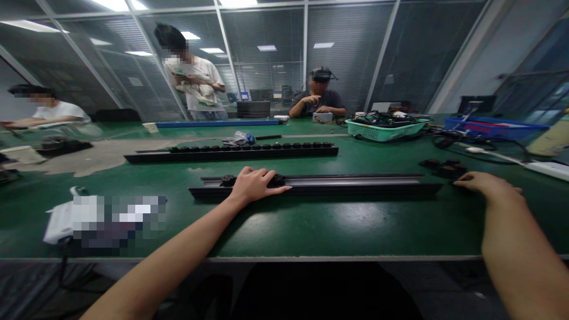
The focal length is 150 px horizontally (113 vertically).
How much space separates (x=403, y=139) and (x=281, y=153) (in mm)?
702

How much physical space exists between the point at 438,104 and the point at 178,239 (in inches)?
152.29

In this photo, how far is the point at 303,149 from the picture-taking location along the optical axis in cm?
63.4

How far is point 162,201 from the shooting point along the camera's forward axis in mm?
387

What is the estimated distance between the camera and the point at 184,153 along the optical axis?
0.652 m

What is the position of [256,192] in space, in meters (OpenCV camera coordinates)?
(-0.063, 0.098, 0.330)

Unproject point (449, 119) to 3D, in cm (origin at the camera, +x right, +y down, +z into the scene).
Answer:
(100.4, -33.1, 88.5)

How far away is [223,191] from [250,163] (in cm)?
23.2

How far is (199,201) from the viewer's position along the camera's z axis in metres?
0.406

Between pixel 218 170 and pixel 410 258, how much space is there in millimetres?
580

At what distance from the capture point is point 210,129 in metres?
1.331

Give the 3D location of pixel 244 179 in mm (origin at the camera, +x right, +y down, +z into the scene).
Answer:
(-91, 62, 343)

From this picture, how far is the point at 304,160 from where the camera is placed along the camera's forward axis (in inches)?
23.74

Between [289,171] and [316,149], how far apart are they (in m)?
0.198

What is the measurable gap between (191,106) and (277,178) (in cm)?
187.3

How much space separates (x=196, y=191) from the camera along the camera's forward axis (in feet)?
1.255

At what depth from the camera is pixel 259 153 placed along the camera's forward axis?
0.637m

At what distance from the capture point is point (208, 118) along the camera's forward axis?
5.928 ft
